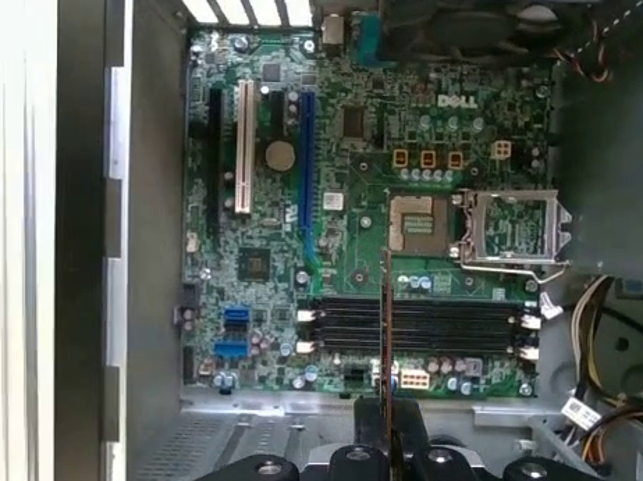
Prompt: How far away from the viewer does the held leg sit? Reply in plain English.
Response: The camera can't see the held leg from here.

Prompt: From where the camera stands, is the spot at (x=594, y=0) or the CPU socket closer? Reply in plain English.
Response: the spot at (x=594, y=0)

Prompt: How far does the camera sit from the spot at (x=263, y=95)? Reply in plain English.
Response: 14.6 in or so.

